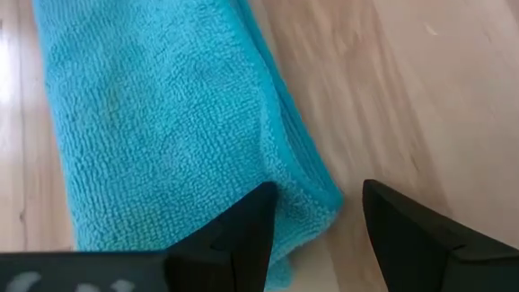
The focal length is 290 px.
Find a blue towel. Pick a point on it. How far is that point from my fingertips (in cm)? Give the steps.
Where the fingertips would meet: at (316, 194), depth ≈ 11.0 cm
Blue towel: at (178, 126), depth ≈ 12.3 cm
Forward = object depth - fingertip depth = 12.3 - 11.0 = 1.3 cm
Right of the fingertips ≈ -5.8 cm
Down from the fingertips ≈ -2.6 cm
Total distance = sqrt(forward^2 + right^2 + down^2) = sqrt(1.3^2 + (-5.8)^2 + (-2.6)^2) = 6.5 cm
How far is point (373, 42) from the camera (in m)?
0.118
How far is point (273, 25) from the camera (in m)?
0.133
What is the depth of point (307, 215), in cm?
10.4
